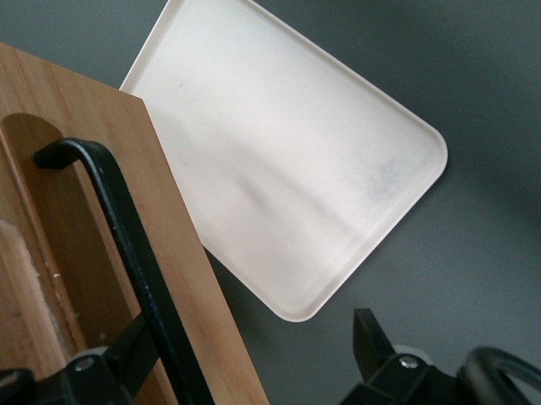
straight-line distance the surface at [475, 121] to the surface at [466, 333]: 217 mm
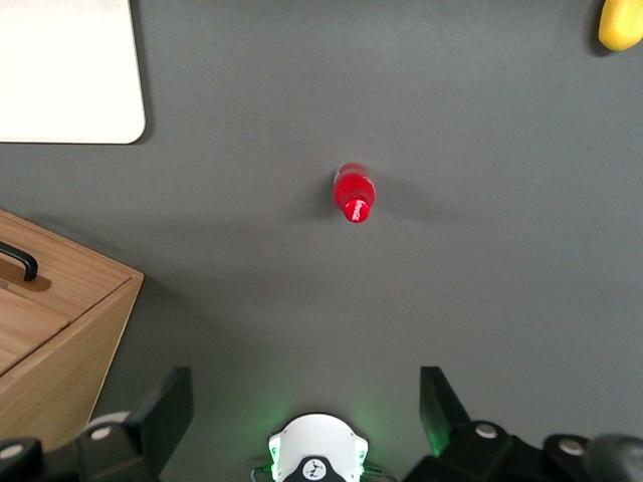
straight-line distance the small red bottle located at [354, 192] to the surface at [455, 114]: 231 mm
